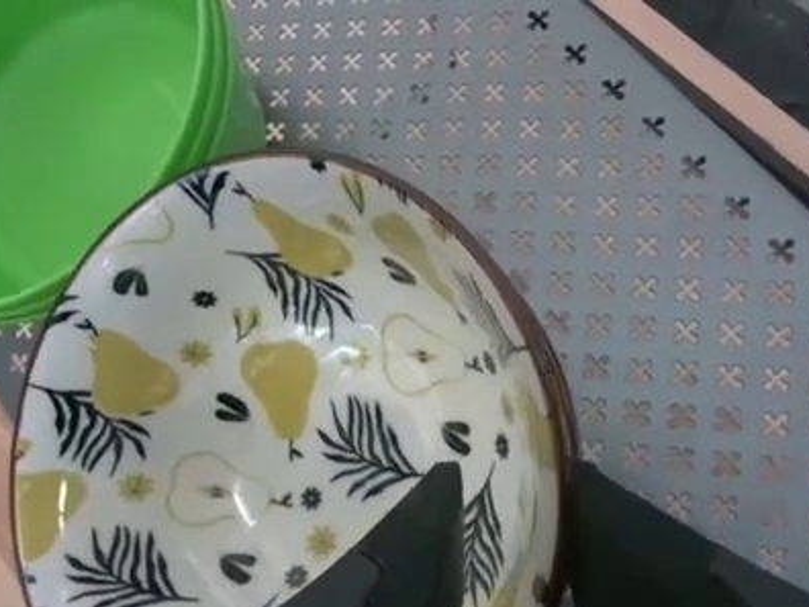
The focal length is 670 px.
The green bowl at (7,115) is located 0.201 metres from the end effector's fingertips.
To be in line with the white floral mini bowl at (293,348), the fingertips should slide 0.046 metres to the left.
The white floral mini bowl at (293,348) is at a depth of 0.151 metres.
